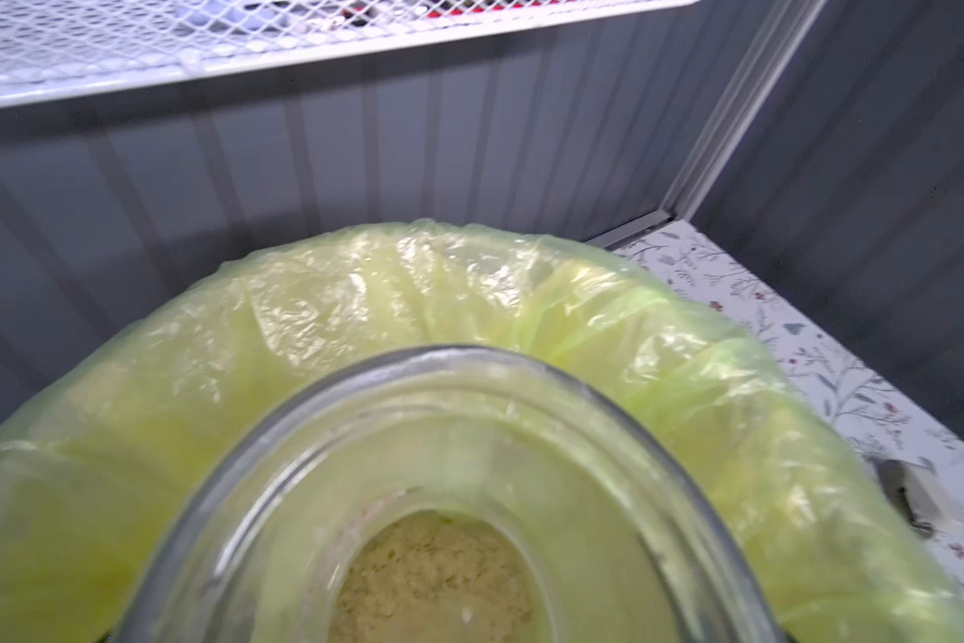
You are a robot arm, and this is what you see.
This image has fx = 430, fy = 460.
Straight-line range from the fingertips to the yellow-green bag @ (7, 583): 11.7cm.
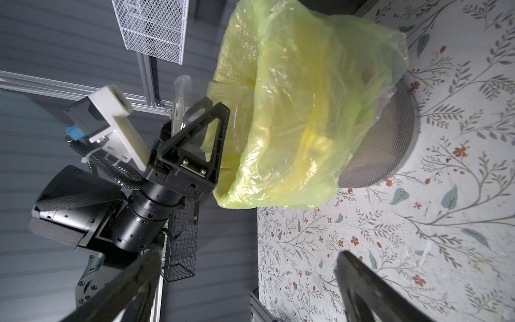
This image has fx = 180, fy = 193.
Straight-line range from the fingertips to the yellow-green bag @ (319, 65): 14.3cm.
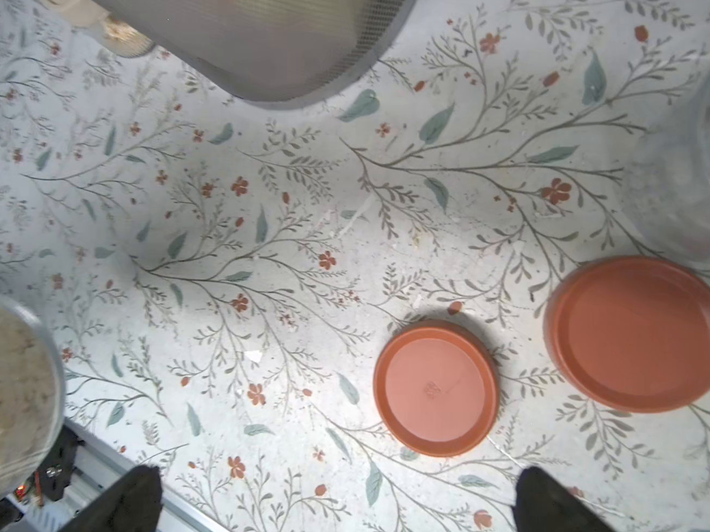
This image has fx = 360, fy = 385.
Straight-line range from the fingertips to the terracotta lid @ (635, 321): 19.9cm.
